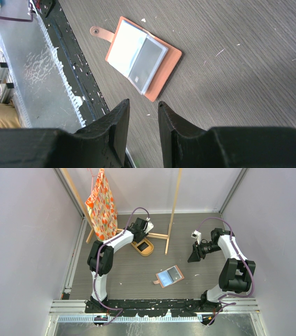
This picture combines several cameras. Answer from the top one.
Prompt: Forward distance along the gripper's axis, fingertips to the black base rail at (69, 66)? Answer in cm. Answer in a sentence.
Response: Depth-wise, along the approach, the black base rail at (69, 66) lies in front of the fingers by 23.8 centimeters.

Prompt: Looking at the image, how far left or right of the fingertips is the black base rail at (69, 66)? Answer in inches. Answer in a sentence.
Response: The left/right gap between the gripper fingers and the black base rail at (69, 66) measures 8.5 inches to the left.

